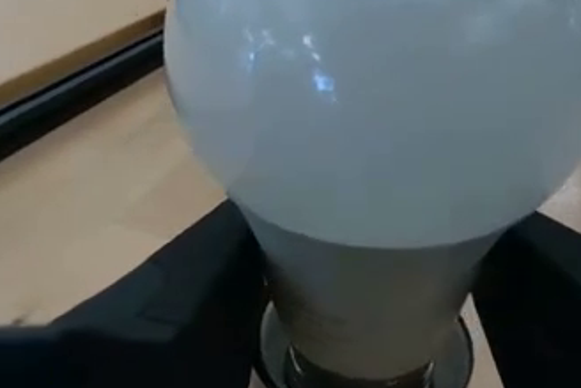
(1) What's the fingertip-to-target distance if the target is the socket seen at [360, 383]? I need it in cm.
Solution: 3.0 centimeters.
(2) To aim the TCP right at the lightbulb seen at [390, 38], is that up or down in the image?
[1] up
[2] down
Solution: [1]
(3) how far away is the lightbulb seen at [390, 38] from the camera in this shot
[1] 5.6 centimeters
[2] 12.2 centimeters
Solution: [1]
